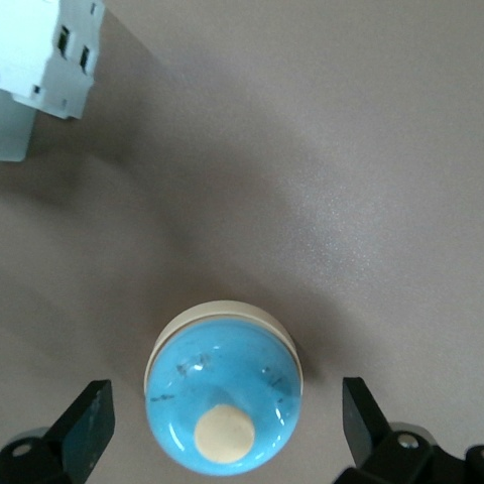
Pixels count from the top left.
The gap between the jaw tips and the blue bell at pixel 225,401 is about 3.9 cm.
